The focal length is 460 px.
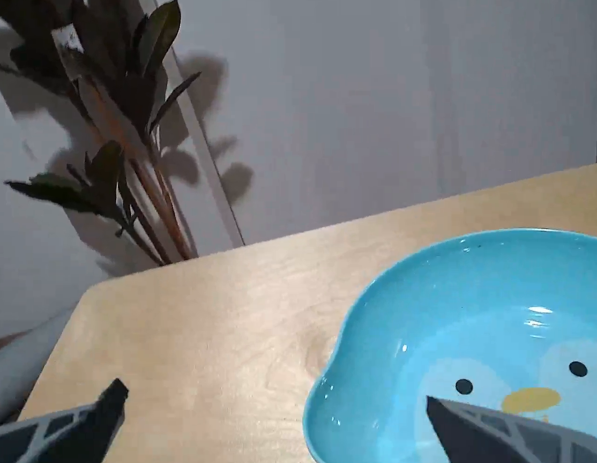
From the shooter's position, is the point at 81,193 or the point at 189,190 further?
the point at 189,190

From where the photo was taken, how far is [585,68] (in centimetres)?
137.0

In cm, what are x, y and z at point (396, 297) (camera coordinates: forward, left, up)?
(30.7, -6.7, -4.3)

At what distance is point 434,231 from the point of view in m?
0.423

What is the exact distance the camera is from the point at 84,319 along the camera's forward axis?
0.448 m

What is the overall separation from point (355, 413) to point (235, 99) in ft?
4.719

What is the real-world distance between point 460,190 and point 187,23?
1044mm

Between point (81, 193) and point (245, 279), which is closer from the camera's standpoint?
point (245, 279)

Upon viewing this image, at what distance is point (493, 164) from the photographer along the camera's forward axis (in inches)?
59.35

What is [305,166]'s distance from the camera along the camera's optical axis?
1.689 m

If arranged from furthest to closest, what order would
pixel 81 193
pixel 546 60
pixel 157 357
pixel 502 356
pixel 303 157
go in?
pixel 303 157 > pixel 546 60 > pixel 81 193 > pixel 157 357 > pixel 502 356

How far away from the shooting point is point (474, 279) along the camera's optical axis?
1.034 feet

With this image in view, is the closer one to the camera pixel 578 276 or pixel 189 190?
pixel 578 276

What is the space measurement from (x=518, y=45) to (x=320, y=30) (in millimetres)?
603

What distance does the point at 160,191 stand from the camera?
143.2 cm

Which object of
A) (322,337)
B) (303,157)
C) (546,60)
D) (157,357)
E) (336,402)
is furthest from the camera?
(303,157)

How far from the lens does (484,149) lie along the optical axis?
148.0cm

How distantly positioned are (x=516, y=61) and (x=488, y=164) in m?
0.328

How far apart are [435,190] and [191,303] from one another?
4.934ft

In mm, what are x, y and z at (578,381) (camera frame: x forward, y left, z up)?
(250, -166, -86)

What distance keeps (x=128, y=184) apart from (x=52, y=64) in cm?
41.0

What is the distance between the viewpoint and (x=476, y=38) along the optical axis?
1.315 meters

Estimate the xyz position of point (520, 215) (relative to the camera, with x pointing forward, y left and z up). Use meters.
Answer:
(0.410, -0.202, 0.017)
